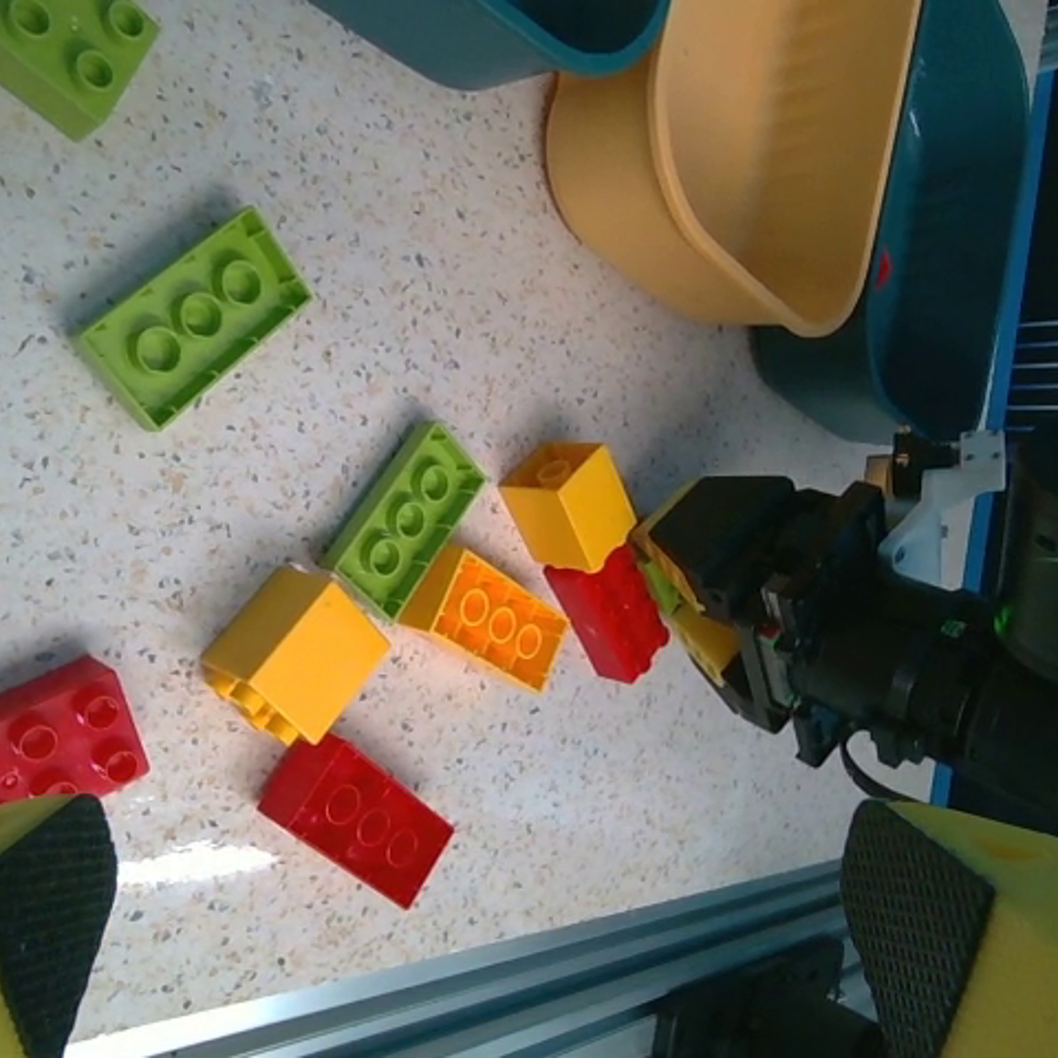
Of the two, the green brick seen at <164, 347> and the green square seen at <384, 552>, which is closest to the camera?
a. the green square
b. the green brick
b
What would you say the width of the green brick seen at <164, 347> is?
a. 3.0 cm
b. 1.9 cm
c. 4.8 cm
a
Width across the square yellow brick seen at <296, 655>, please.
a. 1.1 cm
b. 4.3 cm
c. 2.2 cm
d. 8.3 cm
b
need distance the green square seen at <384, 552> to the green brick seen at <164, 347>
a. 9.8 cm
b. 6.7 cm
a
